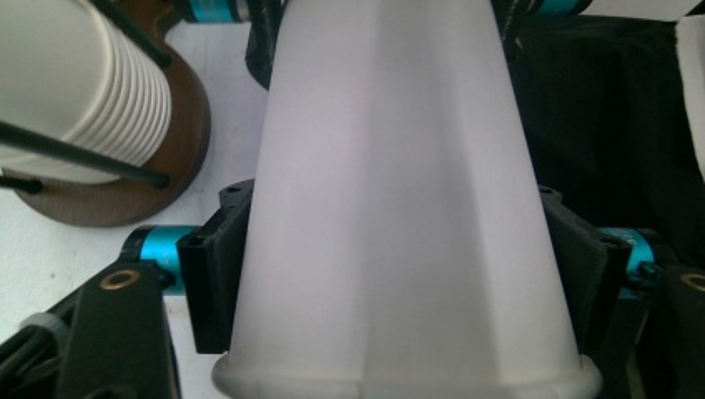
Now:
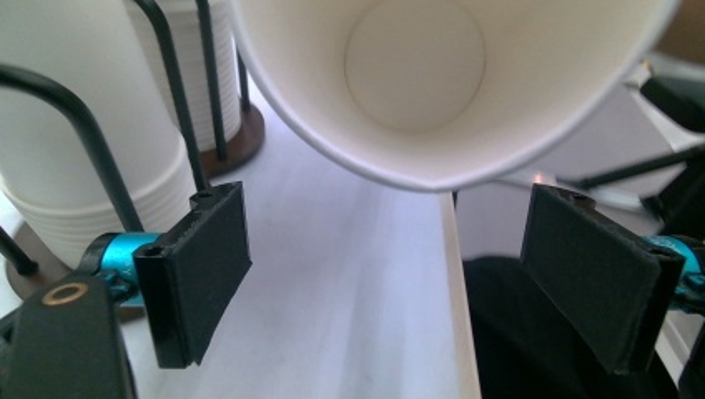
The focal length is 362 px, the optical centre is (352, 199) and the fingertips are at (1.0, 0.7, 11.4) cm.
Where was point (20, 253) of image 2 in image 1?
[18, 181]
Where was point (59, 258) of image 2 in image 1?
[53, 175]
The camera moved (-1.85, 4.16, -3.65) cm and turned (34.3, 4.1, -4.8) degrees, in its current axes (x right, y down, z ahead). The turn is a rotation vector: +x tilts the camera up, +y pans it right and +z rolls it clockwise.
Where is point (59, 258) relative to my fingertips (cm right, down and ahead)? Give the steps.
In image 1: (53, 175)
Lens distortion: small
Without the rotation = (53, 175) rotated by (-34.3, -4.1, 4.8) degrees = (-46, 384)
Disparity in y = 384 − 258 = 126 px
Pixels from centre = 384 − 199 = 185 px
Depth = (focal length × move down − pixels from centre × move ahead) ÷ disparity = (362 × 4.16 − 185 × (-3.65)) ÷ 126 = (1505.92 − (-675.25)) ÷ 126 = 2181.17 ÷ 126 = 17.3 cm
Right of the camera ≈ -14.2 cm
Down from the camera ≈ 2.8 cm
Offset = (right, down, depth) − fingertips = (-14.2, 2.8, 17.3) − (1.0, 0.7, 11.4) = (-15.2, 2.1, 5.9) cm
Would the fingertips close on that exact spot? no
